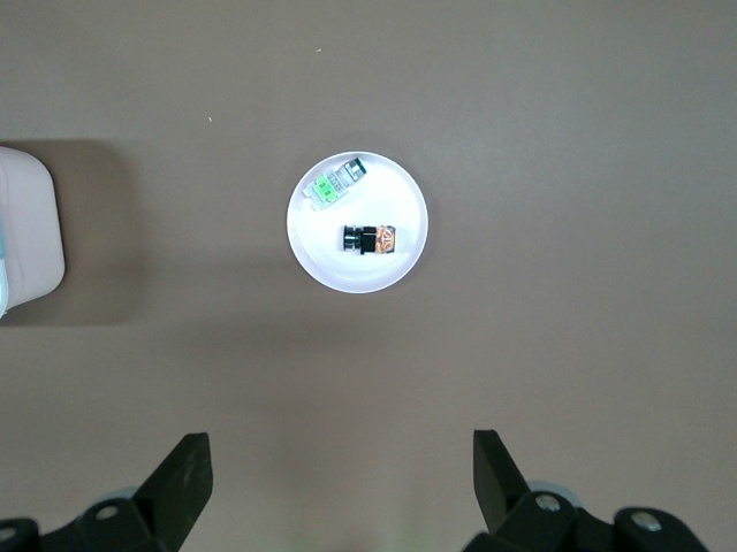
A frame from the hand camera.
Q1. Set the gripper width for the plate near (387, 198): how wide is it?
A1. About 7.3in.

